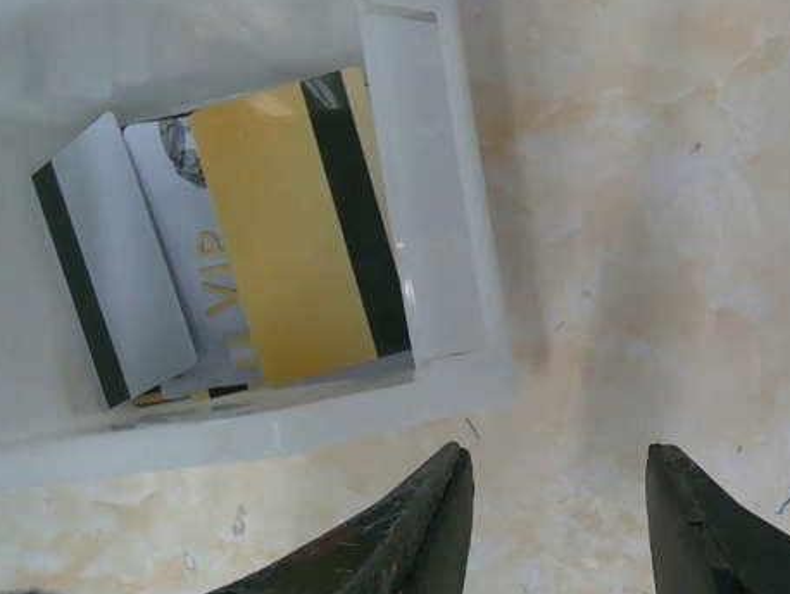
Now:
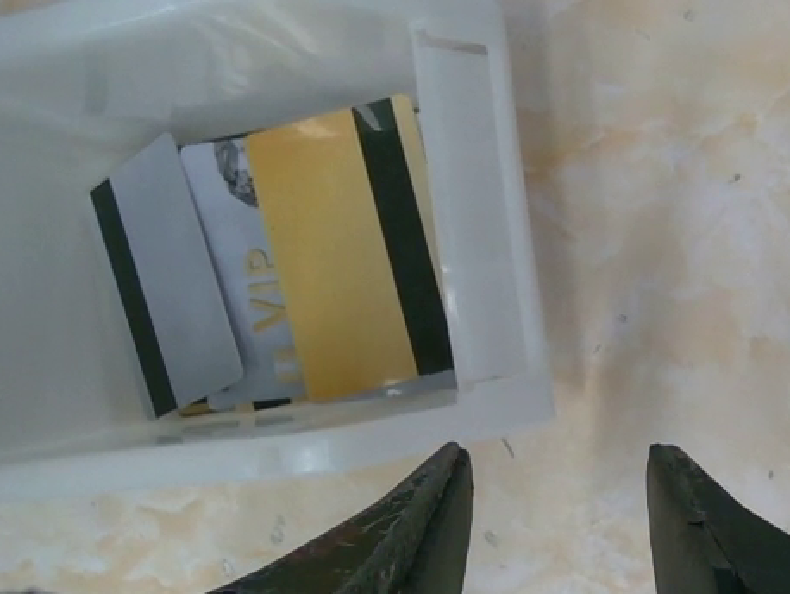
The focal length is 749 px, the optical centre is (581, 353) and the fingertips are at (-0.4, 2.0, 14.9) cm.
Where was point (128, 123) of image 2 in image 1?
[67, 102]
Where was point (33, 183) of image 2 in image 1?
out of view
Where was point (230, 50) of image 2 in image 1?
[170, 22]
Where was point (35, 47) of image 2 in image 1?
out of view
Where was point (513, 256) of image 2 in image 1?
[469, 231]
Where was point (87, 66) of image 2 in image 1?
[20, 41]
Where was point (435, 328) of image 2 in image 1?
[393, 310]
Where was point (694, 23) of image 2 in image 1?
out of view
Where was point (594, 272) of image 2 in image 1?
[556, 247]
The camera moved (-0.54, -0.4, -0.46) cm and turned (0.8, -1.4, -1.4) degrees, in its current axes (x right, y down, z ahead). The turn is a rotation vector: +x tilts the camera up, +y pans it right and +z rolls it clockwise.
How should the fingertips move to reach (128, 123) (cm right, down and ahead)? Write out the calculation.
Match in image 1: (67, 102)
Lens distortion: small
Corrected for the turn = (67, 102) rotated by (-0.8, 1.4, 1.4) degrees = (102, 106)
Disparity in x = 102 - 128 = -26 px
Pixels from centre = 102 - 581 = -479 px
Depth = (focal length * move right - pixels from centre * move ahead) / disparity = (749 * (-0.54) - (-479) * (-0.46)) / (-26) = (-404.46 - 220.34) / (-26) = -624.8 / (-26) = 24.0 cm
Right of the camera ≈ -14.7 cm
Down from the camera ≈ -7.5 cm
From the fingertips = (right, down, depth) - fingertips = (-14.7, -7.5, 24.0) - (-0.4, 2.0, 14.9) = (-14.3, -9.5, 9.1) cm
Between the fingers? no
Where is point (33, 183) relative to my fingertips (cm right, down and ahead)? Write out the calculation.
Match in image 1: out of view, so can't triangulate
Estimated depth ≈ 23.5 cm
Right of the camera ≈ -17.5 cm
Down from the camera ≈ -5.4 cm
From the fingertips = (right, down, depth) - fingertips = (-17.5, -5.4, 23.5) - (-0.4, 2.0, 14.9) = (-17.1, -7.4, 8.6) cm
Between the fingers? no
